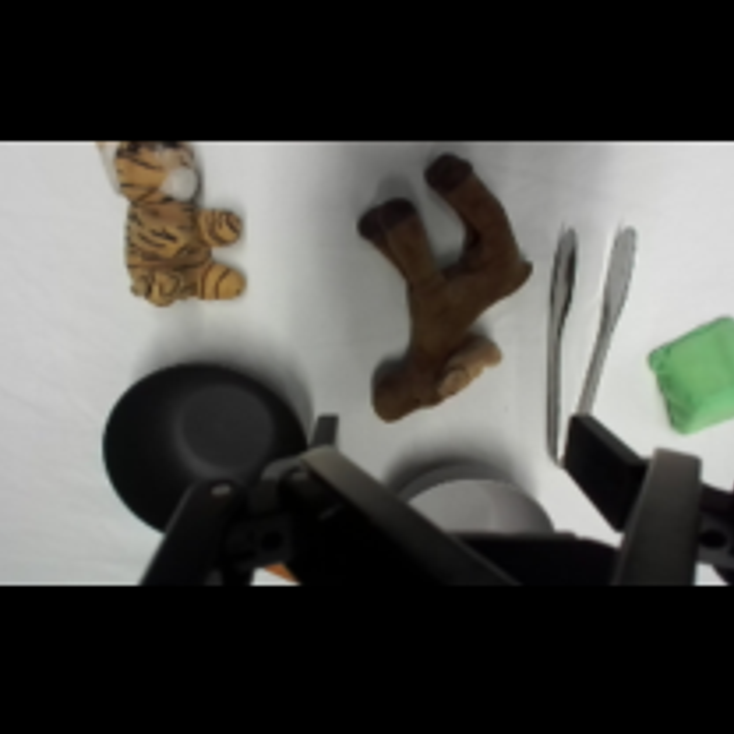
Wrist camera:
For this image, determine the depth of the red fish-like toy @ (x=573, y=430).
I don't see a red fish-like toy.
How far into the scene is the black bowl @ (x=199, y=442), counting from the camera?
around 422 millimetres
Report the depth value at the surface at (x=86, y=481).
around 435 millimetres
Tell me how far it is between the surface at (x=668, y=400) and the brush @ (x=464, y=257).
I'd need a view that shows the brush, and this one doesn't.
